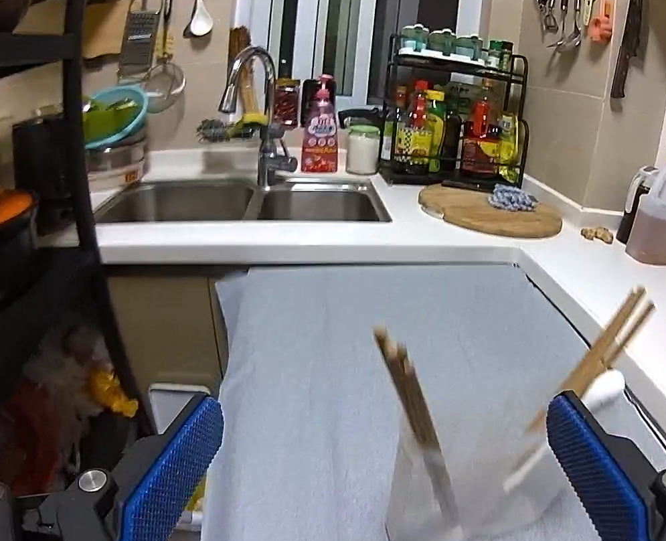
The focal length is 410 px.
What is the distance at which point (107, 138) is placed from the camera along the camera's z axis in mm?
915

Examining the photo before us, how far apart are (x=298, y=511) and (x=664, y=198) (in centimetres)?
87.7

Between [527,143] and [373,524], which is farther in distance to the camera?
[527,143]

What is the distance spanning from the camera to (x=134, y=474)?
0.240ft

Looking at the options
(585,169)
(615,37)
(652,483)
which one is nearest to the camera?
(652,483)

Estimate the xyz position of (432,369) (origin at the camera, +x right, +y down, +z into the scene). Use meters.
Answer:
(0.121, 0.124, 0.490)

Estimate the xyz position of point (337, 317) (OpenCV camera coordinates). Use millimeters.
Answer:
(5, 67, 595)

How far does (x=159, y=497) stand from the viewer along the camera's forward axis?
7.4 cm

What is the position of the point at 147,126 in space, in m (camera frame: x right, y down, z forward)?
(-0.581, -0.436, 1.123)

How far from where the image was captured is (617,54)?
65.1 centimetres

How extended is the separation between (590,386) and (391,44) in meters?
1.091

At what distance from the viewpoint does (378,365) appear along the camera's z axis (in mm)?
500

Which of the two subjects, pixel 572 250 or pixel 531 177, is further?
pixel 531 177

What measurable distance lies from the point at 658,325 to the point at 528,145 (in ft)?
2.379

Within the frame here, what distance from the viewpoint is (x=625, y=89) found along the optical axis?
0.689 m

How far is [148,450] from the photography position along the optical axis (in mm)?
81

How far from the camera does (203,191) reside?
108.1 centimetres

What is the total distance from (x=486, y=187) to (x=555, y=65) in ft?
1.309

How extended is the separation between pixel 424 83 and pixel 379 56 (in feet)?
0.807

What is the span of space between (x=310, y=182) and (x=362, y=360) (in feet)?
2.327

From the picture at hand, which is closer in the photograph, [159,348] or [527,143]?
[159,348]

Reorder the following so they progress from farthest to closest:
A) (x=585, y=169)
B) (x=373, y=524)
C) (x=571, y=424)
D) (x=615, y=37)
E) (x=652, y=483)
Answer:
(x=585, y=169) → (x=615, y=37) → (x=373, y=524) → (x=571, y=424) → (x=652, y=483)

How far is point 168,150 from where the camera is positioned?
45.90 inches
